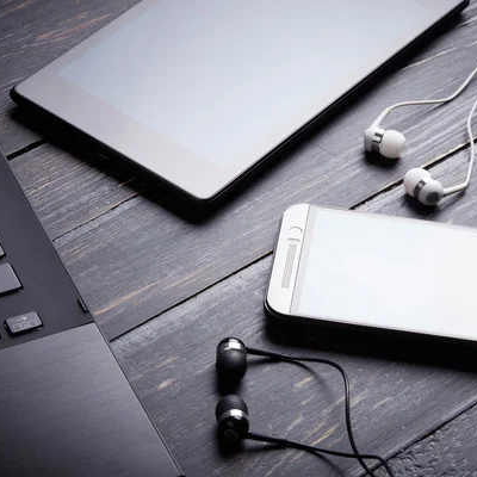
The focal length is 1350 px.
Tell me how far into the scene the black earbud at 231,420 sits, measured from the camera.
20.4 inches.
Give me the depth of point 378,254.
22.2 inches.
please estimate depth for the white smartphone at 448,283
21.9 inches.
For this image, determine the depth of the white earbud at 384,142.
23.5 inches.
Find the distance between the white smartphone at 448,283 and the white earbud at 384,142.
3.0 inches.
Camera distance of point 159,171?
23.0 inches.
